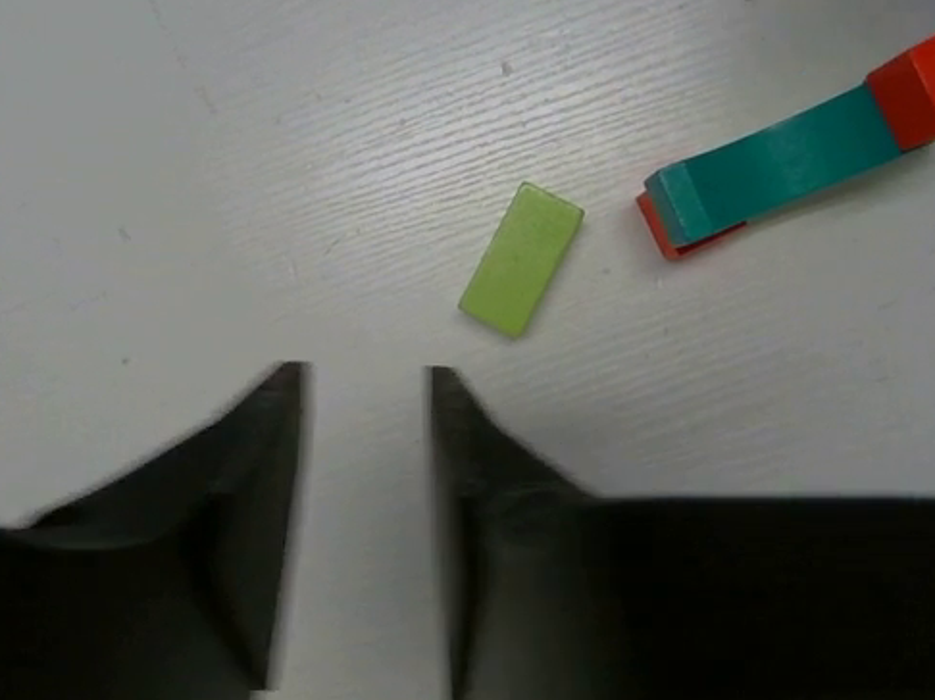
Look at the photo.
- To place the curved teal block located at [720, 189] at the lime green block located at [535, 231], which direction across the image would it travel, left or right?
A: left
B: right
- A
- Is the curved teal block located at [720, 189] more than 1.1 centimeters wide?
A: No
B: Yes
- B
- Is the width of the lime green block located at [535, 231] under 1.3 centimeters?
A: Yes
B: No
- B
